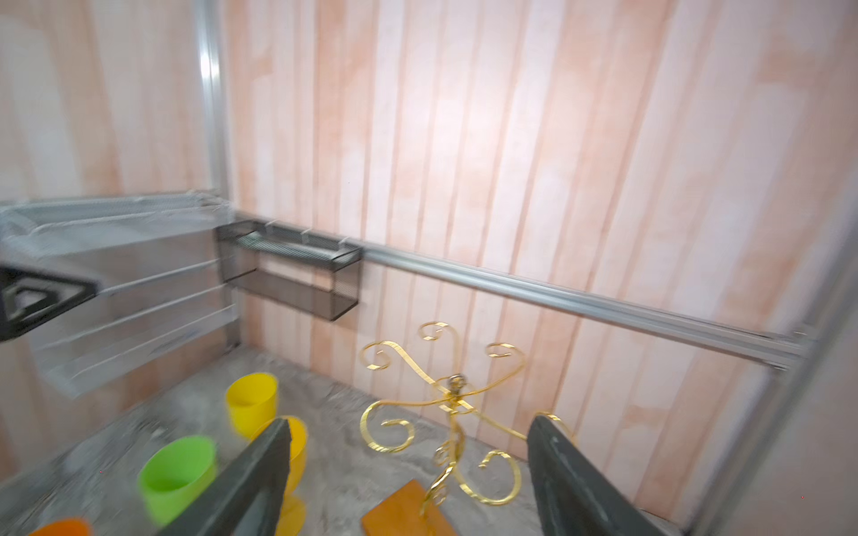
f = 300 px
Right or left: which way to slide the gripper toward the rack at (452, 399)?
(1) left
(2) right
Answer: (2) right
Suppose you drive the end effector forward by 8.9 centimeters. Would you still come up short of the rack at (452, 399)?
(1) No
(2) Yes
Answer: (2) Yes
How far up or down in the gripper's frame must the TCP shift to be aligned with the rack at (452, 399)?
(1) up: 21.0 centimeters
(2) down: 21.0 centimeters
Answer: (2) down: 21.0 centimeters
